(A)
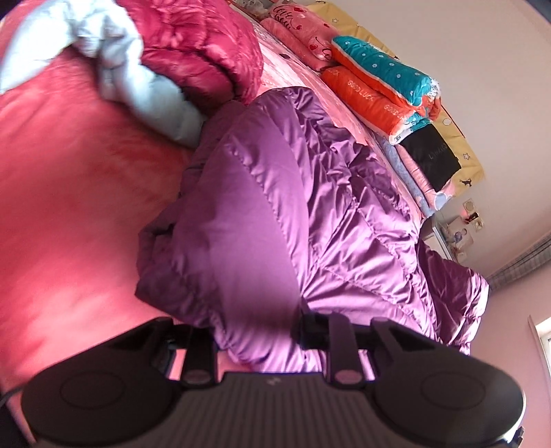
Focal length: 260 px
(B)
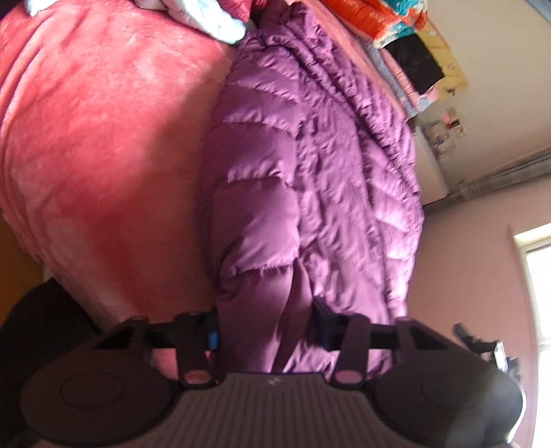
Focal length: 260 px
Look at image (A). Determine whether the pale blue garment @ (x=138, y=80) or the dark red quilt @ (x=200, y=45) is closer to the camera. The pale blue garment is nearer.
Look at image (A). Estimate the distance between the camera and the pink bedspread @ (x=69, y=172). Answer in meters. I'd say 0.144 m.
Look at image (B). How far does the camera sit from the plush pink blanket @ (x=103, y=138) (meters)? The camera is 0.119 m from the plush pink blanket @ (x=103, y=138).
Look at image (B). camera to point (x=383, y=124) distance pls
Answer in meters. Looks like 0.393 m.
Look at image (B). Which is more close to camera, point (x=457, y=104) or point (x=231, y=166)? Point (x=231, y=166) sits closer.
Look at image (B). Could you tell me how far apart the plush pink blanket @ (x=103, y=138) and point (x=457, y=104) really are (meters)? Around 2.018 m.
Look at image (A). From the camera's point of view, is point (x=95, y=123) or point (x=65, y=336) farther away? Probably point (x=95, y=123).
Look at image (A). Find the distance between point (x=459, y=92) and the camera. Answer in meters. About 1.158 m.
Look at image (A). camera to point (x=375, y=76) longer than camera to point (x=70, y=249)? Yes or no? yes
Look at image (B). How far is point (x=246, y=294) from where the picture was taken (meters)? It's roughly 0.127 m from the lens.
